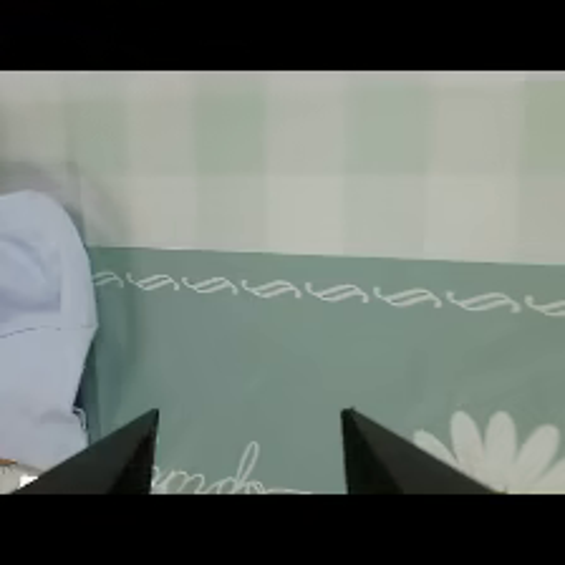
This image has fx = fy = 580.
the spot at (523, 157) depth value (inches):
10
the spot at (273, 397) or the spot at (488, 150) farther away:
spot at (273, 397)
est. distance the spot at (273, 397) to the spot at (160, 404) (inches):
3
the spot at (535, 293)/the spot at (134, 394) closer to camera:
spot at (535, 293)
